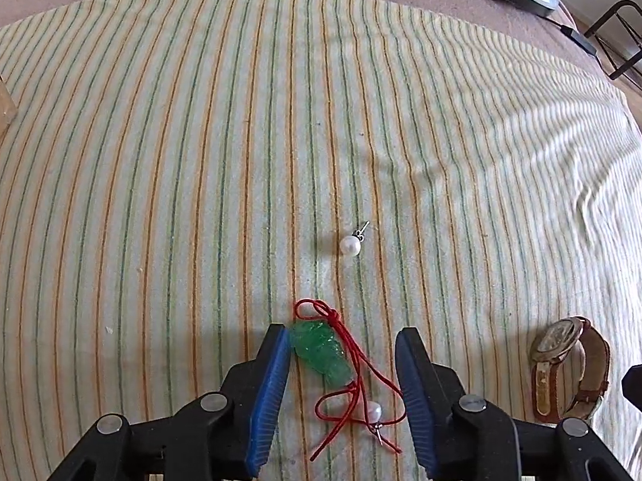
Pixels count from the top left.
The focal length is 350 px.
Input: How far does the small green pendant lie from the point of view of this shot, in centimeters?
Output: 12.7
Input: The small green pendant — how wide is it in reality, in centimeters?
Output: 1.6
